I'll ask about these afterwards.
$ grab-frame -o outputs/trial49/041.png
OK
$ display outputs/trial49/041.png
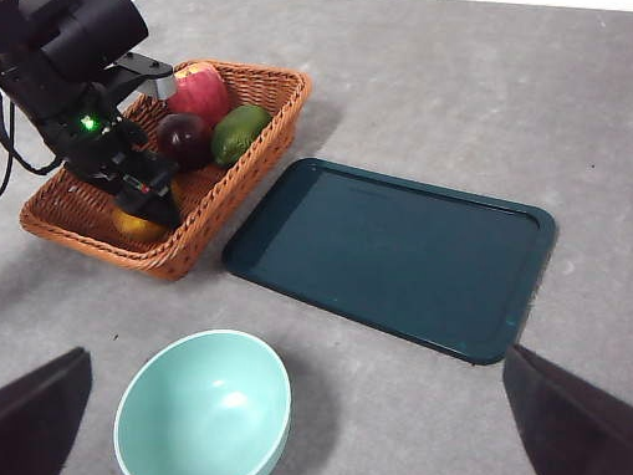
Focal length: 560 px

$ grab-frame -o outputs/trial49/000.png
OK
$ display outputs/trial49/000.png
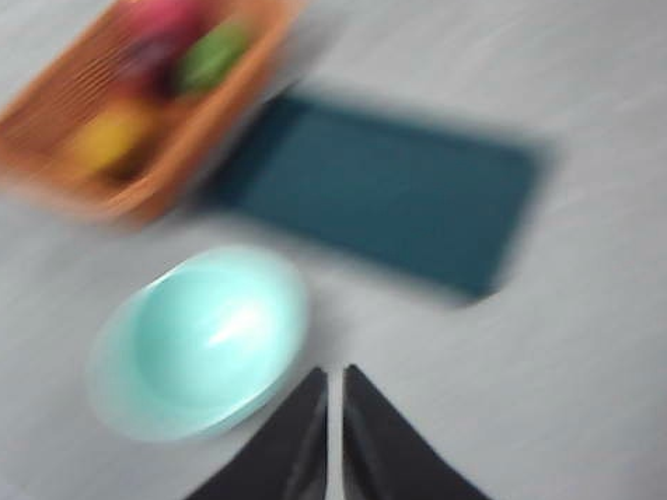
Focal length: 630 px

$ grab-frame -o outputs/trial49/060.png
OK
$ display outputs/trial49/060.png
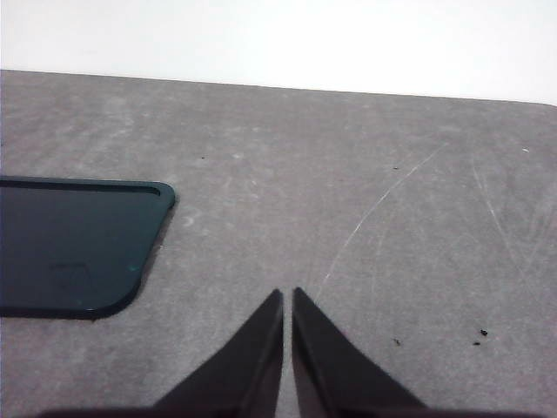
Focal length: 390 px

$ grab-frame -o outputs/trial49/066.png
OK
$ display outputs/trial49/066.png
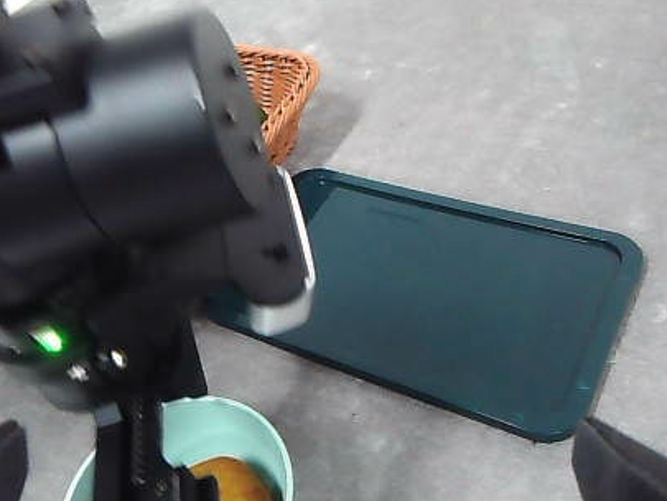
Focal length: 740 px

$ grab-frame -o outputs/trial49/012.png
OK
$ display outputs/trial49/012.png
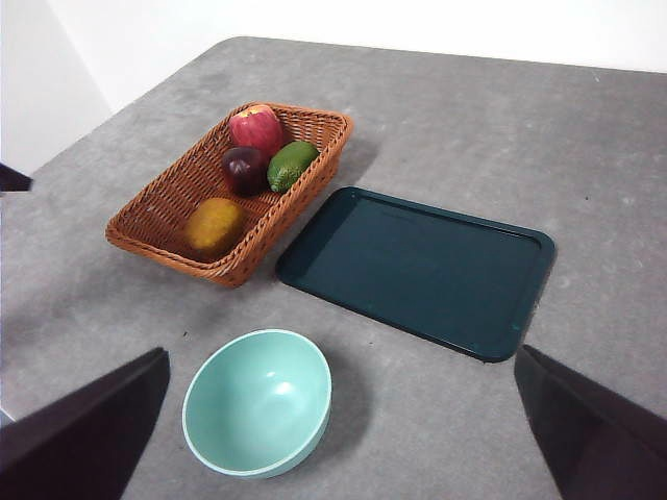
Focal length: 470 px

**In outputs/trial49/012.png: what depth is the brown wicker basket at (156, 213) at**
Its depth is about 22.9 in.

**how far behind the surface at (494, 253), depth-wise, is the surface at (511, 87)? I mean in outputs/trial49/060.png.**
The surface at (511, 87) is 13.2 in farther back.

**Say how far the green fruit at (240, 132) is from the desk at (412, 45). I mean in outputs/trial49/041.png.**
~11.3 in

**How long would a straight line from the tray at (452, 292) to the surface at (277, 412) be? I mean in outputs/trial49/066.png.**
Looks like 5.5 in.

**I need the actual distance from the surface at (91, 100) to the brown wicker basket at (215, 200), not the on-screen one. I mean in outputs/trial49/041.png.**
Looks like 5.1 in.

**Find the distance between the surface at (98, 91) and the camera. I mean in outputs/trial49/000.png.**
24.5 in, roughly.

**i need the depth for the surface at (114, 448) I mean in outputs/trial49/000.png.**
Looks like 17.0 in.

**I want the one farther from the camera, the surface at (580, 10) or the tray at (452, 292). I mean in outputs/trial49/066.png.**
That would be the surface at (580, 10).

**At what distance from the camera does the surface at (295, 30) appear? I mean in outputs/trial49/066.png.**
About 30.0 in from the camera.

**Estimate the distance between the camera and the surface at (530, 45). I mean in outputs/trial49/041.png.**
I'd say 26.4 in.

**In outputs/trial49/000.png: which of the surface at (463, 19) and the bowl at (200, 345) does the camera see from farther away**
The surface at (463, 19).

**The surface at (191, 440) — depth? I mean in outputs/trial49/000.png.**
About 16.9 in.

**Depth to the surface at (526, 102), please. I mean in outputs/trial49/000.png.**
Around 22.3 in.

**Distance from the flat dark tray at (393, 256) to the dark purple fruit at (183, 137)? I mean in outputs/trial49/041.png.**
Around 9.8 in, point to point.

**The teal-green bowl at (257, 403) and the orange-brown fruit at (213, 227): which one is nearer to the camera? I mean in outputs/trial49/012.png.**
The teal-green bowl is the nearer one.

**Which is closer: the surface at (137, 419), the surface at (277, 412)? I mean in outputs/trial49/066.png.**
The surface at (137, 419), I think.

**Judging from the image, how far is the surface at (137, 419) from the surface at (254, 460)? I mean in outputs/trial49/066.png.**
It comes to 4.7 in.

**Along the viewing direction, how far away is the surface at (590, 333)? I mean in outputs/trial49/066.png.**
Looks like 17.8 in.

